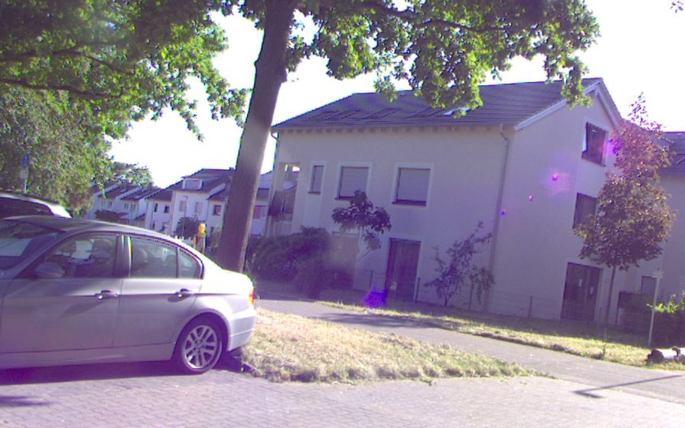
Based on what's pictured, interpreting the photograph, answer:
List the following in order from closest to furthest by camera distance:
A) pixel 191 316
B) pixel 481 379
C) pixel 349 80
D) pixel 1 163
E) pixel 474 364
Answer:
pixel 191 316 < pixel 481 379 < pixel 474 364 < pixel 349 80 < pixel 1 163

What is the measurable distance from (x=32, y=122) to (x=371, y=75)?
27.3 m

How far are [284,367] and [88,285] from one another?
2.50m

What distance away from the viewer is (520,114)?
1173 inches

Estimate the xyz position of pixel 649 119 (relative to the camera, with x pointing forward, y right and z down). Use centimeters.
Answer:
(2707, 1093, -327)

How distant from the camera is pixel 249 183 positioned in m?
12.5

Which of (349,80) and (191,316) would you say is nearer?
(191,316)

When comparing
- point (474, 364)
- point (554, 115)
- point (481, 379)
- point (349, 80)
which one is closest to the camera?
point (481, 379)

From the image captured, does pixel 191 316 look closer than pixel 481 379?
Yes

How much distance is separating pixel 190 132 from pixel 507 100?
637 inches

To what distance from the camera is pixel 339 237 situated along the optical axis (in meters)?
35.6

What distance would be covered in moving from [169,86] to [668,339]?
50.9ft

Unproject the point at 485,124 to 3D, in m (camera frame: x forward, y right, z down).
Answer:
(29.48, 5.41, -3.24)

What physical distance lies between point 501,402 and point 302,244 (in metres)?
22.8

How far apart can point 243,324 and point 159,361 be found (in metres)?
1.14

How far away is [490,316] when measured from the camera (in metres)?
25.8

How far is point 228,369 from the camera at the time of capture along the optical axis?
8.87m

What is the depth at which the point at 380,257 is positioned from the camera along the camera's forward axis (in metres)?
33.3

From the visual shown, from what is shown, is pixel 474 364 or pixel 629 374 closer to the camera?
pixel 474 364

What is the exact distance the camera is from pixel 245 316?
8.87 metres

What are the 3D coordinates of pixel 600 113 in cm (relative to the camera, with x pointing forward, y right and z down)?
(3253, 1092, -412)

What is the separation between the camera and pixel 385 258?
3308cm

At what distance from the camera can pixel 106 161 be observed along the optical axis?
54077 mm
